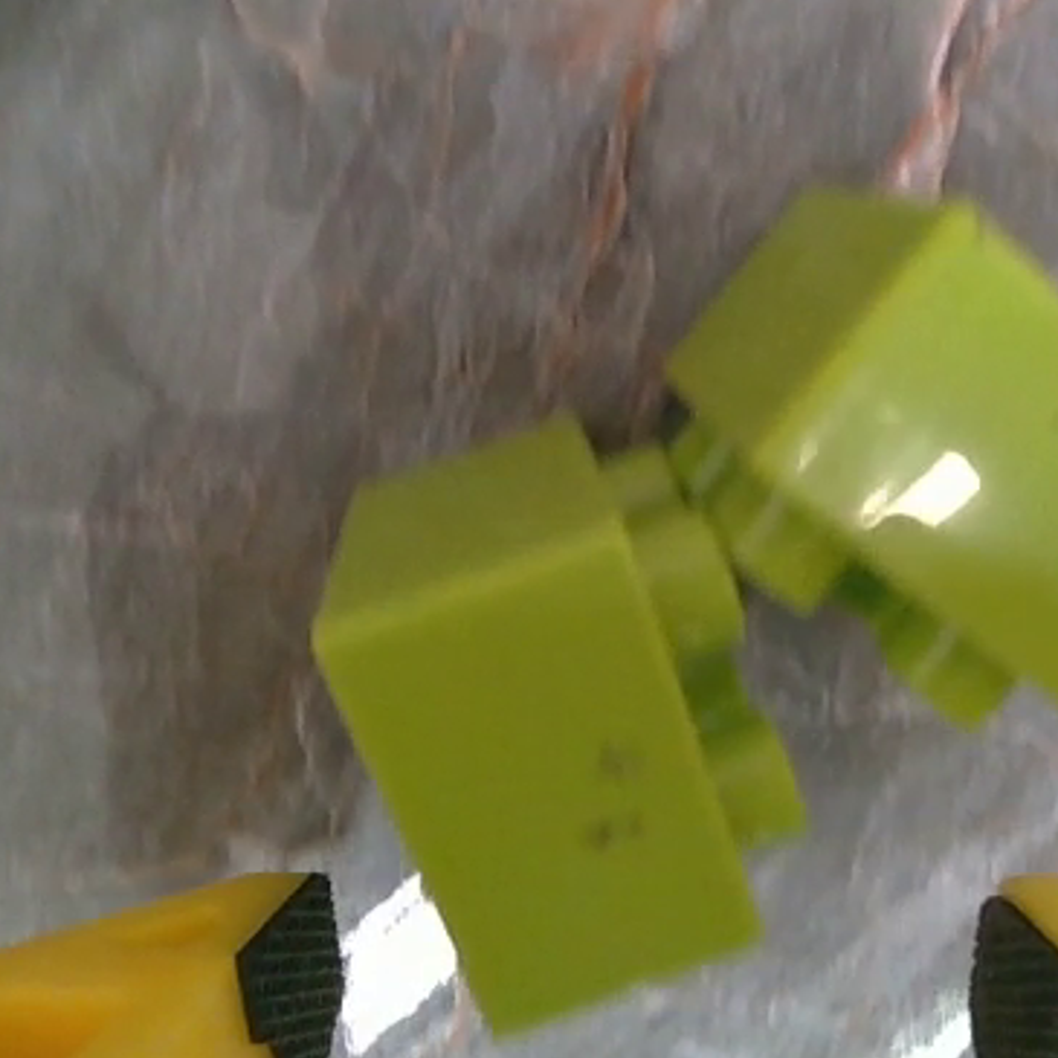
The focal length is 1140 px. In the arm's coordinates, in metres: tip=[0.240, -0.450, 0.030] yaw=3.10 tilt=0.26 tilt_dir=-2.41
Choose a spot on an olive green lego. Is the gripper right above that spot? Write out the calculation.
Olive green lego: pixel (923, 442)
Spot straight below the gripper: (629, 836)
Gap right in the picture ≈ 0.013 m
Gap up in the picture ≈ 0.044 m
Picture right, in the arm's axes = (cos(yaw), sin(yaw)) = (cos(3.10), sin(3.10)) = (-0.999, 0.042)
Picture up, in the arm's axes = (-sin(yaw), cos(yaw)) = (-0.042, -0.999)
Move = gap right * picture right + gap up * picture up = 0.013 * (-0.999, 0.042) + 0.044 * (-0.042, -0.999) = (-0.015, -0.043) m
Goal = tip + move = (0.240, -0.450) + (-0.015, -0.043) = (0.225, -0.493) m
Length of the move = sqrt((-0.015)^2 + (-0.043)^2) = 0.046 m
Lined up (within 0.02 m)? 0.046 >= 0.02, so no
